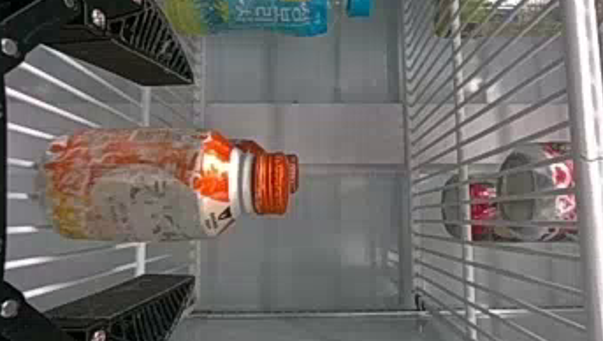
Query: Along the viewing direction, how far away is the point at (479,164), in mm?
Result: 501 mm
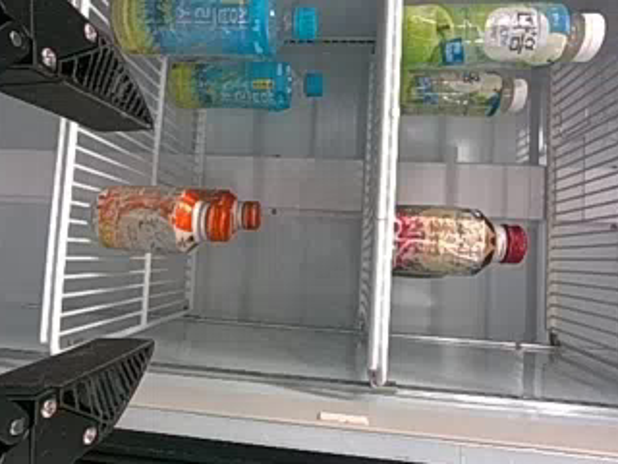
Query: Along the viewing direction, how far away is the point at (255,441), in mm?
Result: 292 mm
